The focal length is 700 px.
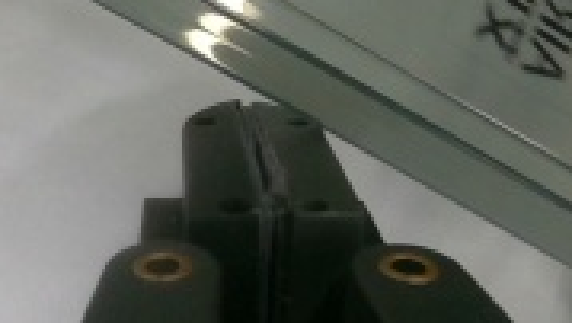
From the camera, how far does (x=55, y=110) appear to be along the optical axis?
0.11 m

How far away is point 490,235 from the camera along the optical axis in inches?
4.73

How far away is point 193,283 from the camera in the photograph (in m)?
0.08

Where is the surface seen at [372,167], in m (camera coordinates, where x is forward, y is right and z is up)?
(0.115, 0.013, -0.001)

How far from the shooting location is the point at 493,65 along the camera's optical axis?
0.429ft

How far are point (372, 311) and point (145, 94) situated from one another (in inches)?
2.33

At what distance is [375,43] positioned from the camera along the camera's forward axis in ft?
0.40

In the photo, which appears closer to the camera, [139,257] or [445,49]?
[139,257]

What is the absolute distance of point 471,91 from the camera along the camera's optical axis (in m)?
0.13

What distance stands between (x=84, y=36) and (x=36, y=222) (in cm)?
3.4

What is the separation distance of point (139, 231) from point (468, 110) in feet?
0.20

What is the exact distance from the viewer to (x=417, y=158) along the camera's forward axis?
0.12 m

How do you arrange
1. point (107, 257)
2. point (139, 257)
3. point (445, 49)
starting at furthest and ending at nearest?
point (445, 49)
point (107, 257)
point (139, 257)

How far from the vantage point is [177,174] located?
0.11 meters

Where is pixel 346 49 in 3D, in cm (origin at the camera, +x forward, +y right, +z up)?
(11.9, 1.0, 1.8)

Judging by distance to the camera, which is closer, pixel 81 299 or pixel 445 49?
pixel 81 299

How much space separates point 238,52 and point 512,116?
0.167 ft

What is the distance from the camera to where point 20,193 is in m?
0.10

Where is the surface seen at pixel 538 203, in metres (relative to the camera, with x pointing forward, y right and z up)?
(0.120, 0.041, -0.007)

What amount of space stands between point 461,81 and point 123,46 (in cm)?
5.9

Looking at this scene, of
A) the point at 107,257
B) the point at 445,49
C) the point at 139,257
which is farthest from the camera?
the point at 445,49

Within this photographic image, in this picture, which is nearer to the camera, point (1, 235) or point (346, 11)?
point (1, 235)

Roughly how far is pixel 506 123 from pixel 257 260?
60 millimetres
